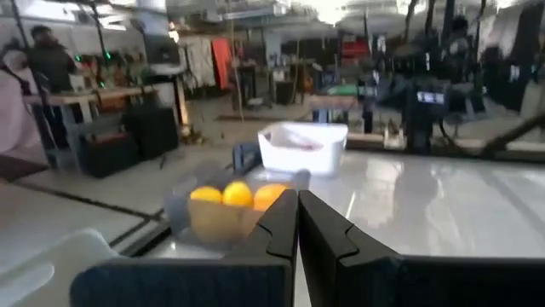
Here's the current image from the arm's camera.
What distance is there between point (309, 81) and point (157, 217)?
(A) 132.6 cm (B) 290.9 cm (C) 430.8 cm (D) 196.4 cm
B
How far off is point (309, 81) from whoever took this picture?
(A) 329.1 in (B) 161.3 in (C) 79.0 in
B
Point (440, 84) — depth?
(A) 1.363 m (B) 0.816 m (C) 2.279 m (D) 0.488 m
D
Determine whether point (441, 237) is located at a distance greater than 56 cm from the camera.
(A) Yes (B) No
B
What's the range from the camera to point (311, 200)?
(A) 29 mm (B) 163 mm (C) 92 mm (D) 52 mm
C
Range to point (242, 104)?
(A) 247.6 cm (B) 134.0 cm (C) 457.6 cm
C
